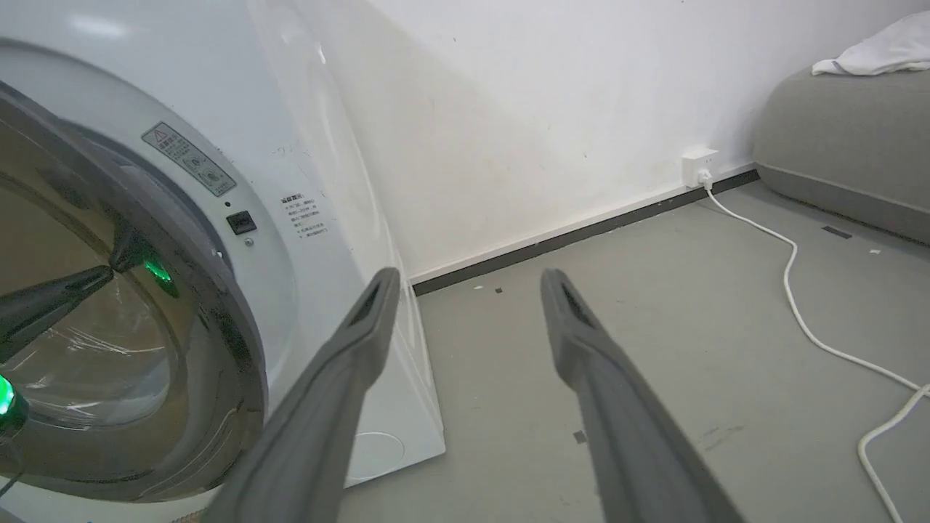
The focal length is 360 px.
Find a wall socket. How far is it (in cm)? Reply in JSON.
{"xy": [699, 166], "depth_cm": 102.0}
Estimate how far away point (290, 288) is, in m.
0.41
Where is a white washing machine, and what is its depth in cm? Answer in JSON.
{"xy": [312, 182], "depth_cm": 35.2}
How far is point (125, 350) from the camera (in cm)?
42.2
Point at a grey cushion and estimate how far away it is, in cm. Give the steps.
Location: (835, 160)
Opposite edges: (840, 75), (840, 215)
Apparent size = 215 - 75 = 140 px
Actual size: about 32.3 cm
Distance = focal length * actual size / apparent size = 360 * 32.3 / 140 = 83.1 cm
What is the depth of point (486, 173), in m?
0.93
